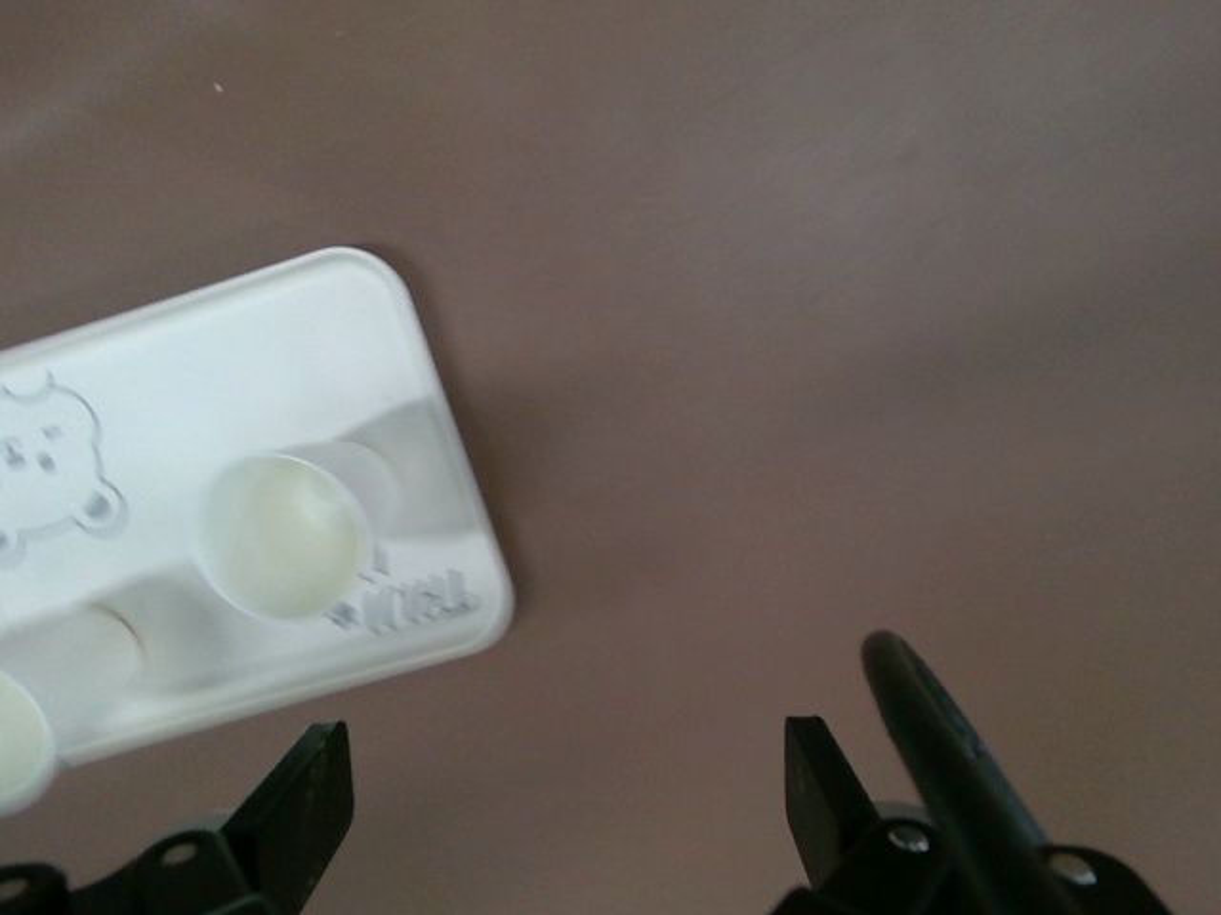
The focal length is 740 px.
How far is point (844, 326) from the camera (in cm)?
37.3
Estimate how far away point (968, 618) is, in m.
0.40
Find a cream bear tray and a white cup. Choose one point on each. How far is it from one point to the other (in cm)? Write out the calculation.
Cream bear tray: pixel (124, 408), depth: about 38.5 cm
White cup: pixel (287, 519), depth: about 36.8 cm
Offset across the image: about 11.0 cm
Depth offset = 38.5 - 36.8 = 1.7 cm
Total distance = sqrt(offset across the image^2 + depth offset^2) = sqrt(11.0^2 + 1.7^2) = 11.1 cm
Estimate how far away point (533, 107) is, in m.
0.35
